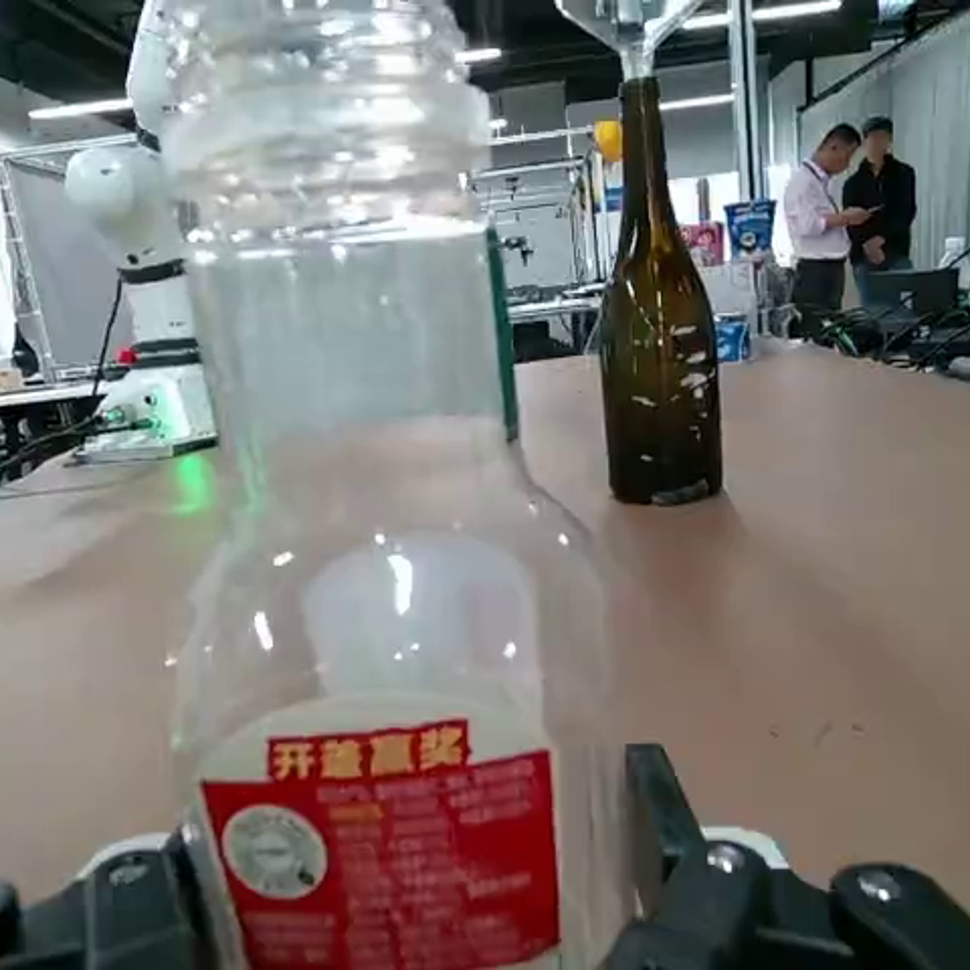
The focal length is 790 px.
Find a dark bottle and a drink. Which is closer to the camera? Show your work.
Dark bottle: at (661, 334), depth ≈ 54.6 cm
Drink: at (401, 766), depth ≈ 8.9 cm
Compare the depths: 8.9 < 54.6
Closer to the camera: drink
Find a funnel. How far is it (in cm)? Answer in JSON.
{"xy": [633, 29], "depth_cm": 51.9}
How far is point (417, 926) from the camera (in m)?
0.09
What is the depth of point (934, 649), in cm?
32.8
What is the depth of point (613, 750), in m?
0.29
